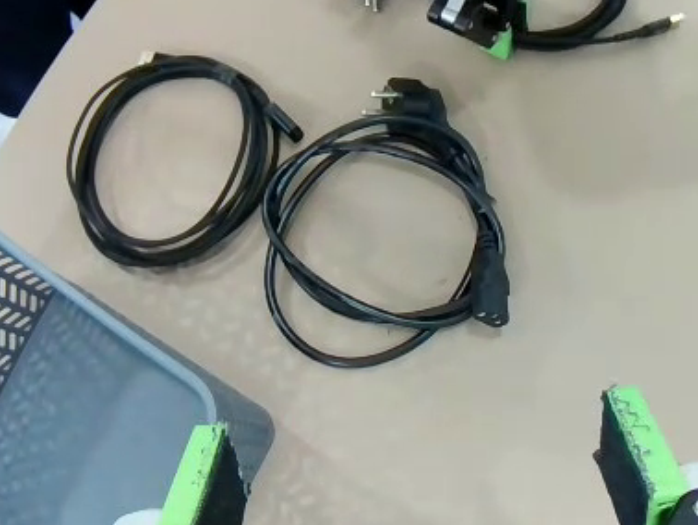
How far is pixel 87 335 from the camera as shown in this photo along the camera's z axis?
44.4 centimetres

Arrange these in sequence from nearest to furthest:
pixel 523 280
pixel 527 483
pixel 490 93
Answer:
pixel 527 483 < pixel 523 280 < pixel 490 93

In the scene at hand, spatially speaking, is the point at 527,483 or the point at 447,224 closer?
the point at 527,483

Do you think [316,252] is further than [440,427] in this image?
Yes

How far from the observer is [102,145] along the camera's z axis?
19.07 inches

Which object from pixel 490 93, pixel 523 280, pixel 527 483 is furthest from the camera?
pixel 490 93

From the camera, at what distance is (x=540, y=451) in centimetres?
39.0

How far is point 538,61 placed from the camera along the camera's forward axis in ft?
1.53

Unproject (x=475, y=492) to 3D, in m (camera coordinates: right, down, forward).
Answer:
(0.075, 0.141, 0.388)

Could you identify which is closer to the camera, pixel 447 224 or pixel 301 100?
pixel 447 224

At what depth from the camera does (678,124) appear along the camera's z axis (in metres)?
0.44

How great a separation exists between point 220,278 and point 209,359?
0.181 feet

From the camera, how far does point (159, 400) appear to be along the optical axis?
42.6 cm

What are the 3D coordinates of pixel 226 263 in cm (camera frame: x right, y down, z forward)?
(-8.3, 0.1, 44.7)

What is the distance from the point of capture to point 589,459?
0.39 m

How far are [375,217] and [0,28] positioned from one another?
488mm

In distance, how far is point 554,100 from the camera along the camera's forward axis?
0.46 meters

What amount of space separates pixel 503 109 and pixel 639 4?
15.8 cm

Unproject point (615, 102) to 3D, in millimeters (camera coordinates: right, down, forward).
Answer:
(194, -115, 451)

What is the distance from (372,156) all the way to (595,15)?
20.2 centimetres

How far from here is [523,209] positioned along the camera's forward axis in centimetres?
43.6

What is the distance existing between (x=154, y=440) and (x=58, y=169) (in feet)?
0.72

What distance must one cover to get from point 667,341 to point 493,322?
0.404 ft
